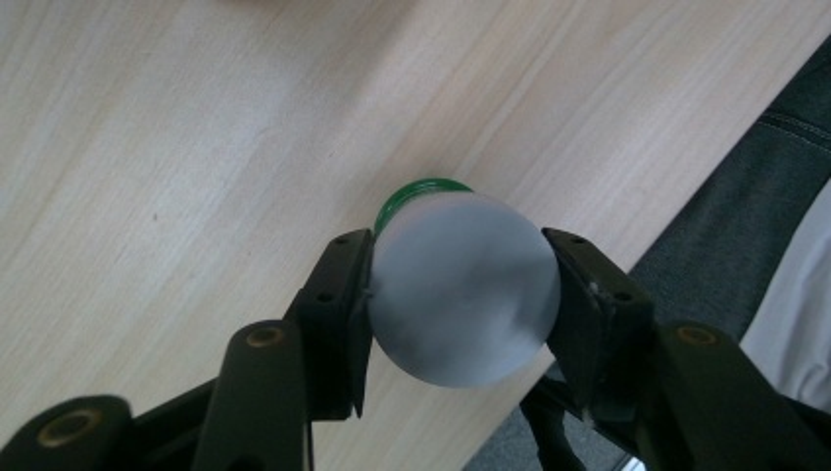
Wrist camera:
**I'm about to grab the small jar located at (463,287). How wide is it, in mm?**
I'd say 38 mm.

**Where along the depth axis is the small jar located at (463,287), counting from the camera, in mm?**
Depth: 81 mm.

